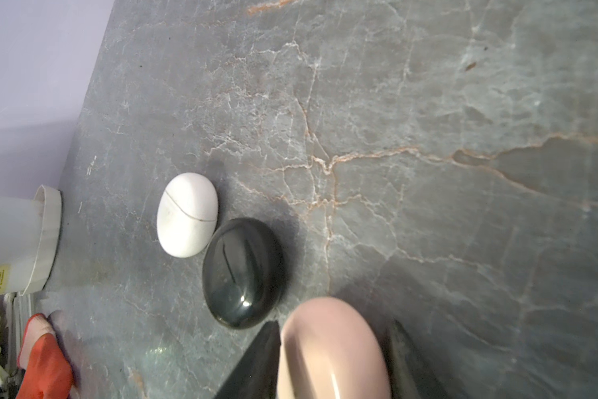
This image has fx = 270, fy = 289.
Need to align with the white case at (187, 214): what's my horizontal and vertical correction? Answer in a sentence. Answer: Slide 8.2 cm left and 0.2 cm up.
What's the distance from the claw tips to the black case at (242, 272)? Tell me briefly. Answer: 4.9 cm in a straight line.
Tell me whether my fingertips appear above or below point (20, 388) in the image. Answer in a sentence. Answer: The fingertips appear above point (20, 388) in the image.
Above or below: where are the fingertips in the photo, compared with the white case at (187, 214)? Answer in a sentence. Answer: The fingertips appear below the white case at (187, 214) in the photo.
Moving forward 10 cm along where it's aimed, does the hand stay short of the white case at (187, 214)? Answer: No.
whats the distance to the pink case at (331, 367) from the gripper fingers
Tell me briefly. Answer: roughly 1.7 cm
